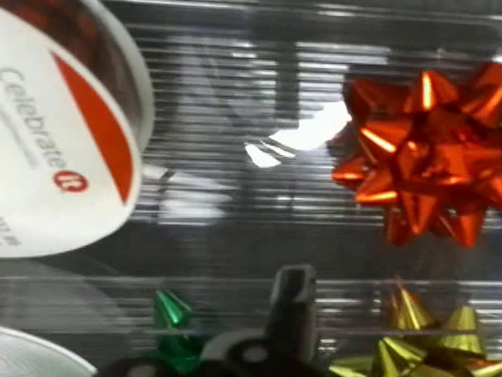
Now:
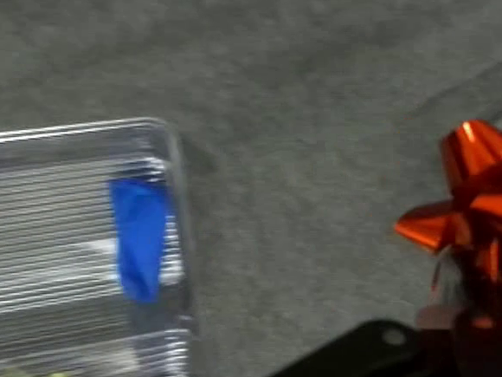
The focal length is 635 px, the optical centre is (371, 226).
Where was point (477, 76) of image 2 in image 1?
out of view
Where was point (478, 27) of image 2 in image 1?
out of view
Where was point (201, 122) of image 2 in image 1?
out of view
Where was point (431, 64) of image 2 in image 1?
out of view
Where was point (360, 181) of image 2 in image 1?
out of view
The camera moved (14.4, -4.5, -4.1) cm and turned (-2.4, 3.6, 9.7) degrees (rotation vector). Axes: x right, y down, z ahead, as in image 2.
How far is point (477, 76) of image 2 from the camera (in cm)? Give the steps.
Match in image 1: out of view, so can't triangulate
Estimated depth ≈ 29.0 cm
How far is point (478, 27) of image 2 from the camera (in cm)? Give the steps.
Match in image 1: out of view, so can't triangulate
Estimated depth ≈ 27.9 cm
